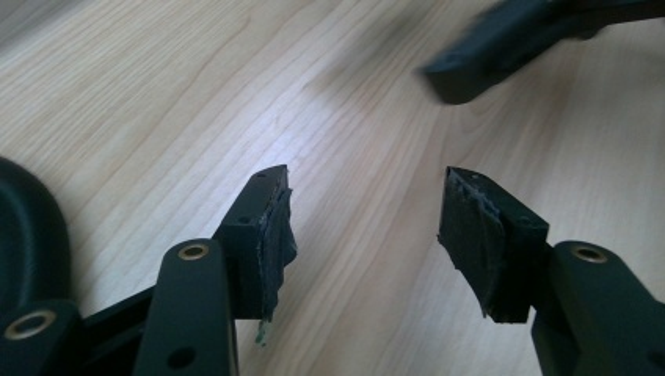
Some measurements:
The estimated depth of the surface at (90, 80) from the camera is 15.1 centimeters.
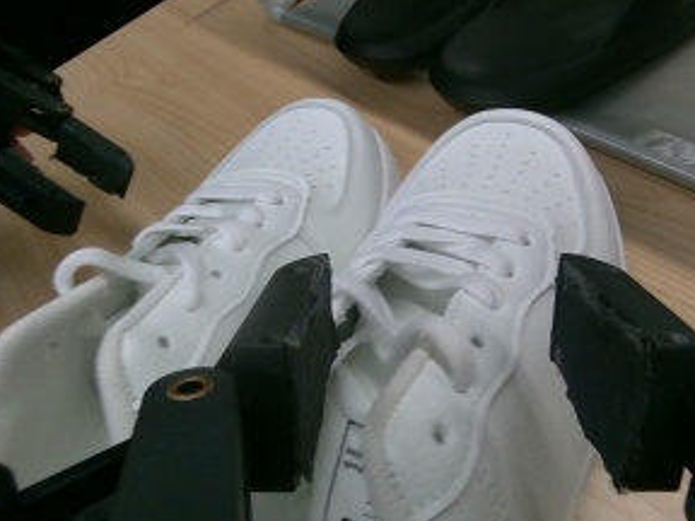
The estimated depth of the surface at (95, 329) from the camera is 17.4 centimeters.
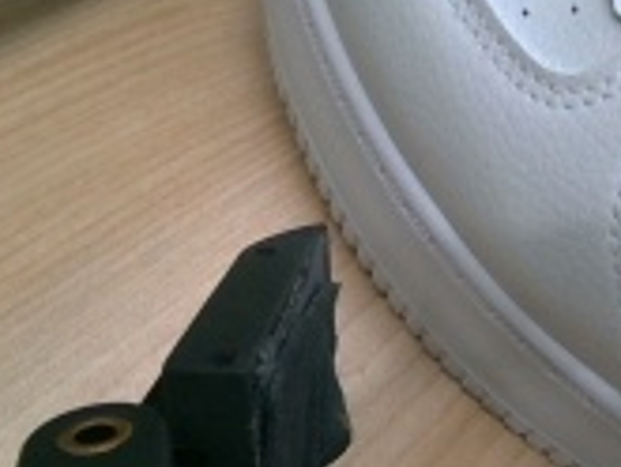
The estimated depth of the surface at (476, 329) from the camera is 13.9 centimeters.
